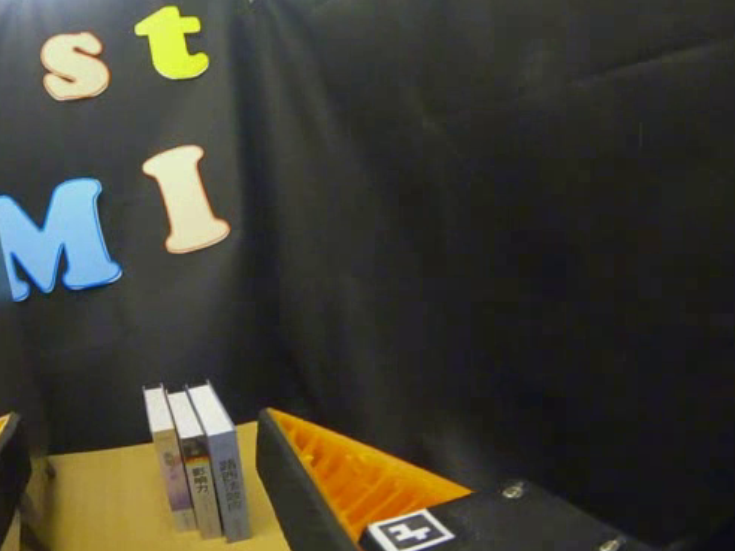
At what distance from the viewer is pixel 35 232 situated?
0.86 m

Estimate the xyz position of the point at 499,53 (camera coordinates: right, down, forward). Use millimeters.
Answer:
(262, -379, 698)

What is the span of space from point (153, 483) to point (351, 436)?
48.5 cm

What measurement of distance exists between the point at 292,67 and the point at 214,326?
0.78 meters

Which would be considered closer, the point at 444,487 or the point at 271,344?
the point at 444,487

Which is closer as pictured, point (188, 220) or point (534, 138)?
point (534, 138)

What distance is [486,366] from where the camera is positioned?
84.7 cm

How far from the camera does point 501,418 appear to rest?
0.82 meters

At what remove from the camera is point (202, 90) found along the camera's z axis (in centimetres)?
117.0

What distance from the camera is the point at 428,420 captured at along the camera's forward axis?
0.94 metres

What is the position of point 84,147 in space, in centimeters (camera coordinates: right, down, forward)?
(-68.7, -36.3, 98.1)

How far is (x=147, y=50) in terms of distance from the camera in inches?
43.88

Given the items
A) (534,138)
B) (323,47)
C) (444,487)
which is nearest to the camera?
(444,487)

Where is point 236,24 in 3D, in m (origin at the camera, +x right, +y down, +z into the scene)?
(-0.341, -0.883, 1.258)

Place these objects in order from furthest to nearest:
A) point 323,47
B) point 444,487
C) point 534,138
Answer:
point 323,47 > point 534,138 > point 444,487

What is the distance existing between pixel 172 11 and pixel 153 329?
43.20 inches

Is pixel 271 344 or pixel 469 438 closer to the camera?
pixel 469 438

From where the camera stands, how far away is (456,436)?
0.89 m

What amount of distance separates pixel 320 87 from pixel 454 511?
116.1 centimetres

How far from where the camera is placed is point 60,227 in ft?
2.95

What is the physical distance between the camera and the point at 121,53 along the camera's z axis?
107.5cm

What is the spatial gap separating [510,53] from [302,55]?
0.65m

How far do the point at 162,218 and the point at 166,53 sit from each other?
0.59 metres
